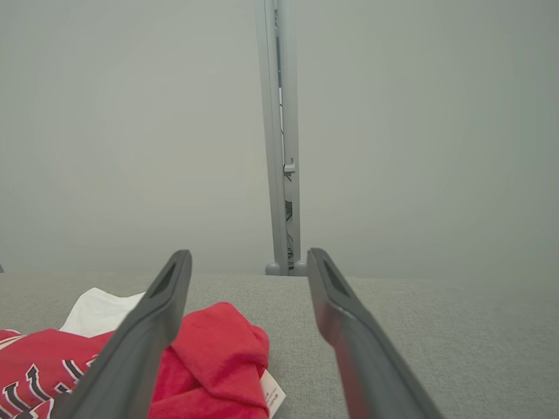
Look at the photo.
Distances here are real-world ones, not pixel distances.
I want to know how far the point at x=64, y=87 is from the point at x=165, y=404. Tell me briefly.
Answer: Somewhere around 30.1 inches.
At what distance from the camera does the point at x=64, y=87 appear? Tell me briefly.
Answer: The point at x=64, y=87 sits about 25.4 inches away.
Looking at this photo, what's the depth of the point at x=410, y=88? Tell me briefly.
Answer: I'd say 23.5 inches.
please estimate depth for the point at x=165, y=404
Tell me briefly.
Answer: It's about 7.2 inches away.
